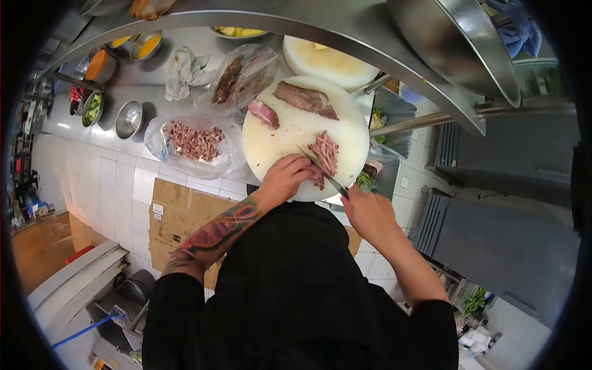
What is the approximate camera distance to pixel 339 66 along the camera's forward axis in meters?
0.532

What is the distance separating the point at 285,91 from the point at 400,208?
1.624 metres

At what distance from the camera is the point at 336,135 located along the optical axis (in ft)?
1.688

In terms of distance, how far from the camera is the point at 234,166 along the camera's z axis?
512 mm

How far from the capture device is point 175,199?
1.305 meters

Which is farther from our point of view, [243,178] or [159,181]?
[159,181]

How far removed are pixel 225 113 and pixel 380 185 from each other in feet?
2.898

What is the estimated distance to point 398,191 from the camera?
1.585 meters

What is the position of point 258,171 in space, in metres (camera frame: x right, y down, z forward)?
(-0.103, -0.050, 0.504)

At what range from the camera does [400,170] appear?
1533mm

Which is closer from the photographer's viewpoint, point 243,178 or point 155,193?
point 243,178

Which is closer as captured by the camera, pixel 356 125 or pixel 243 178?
pixel 356 125

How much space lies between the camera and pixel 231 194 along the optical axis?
1.377m

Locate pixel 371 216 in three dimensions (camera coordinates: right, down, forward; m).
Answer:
(0.134, 0.048, 0.325)

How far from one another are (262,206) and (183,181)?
45.86 inches

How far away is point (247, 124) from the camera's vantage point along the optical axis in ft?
1.597

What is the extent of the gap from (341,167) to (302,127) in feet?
0.508

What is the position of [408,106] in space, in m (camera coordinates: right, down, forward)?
(0.651, -0.485, 0.899)

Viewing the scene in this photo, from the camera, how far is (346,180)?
0.534 m

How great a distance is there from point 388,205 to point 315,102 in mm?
316

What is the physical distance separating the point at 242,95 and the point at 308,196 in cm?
33.8
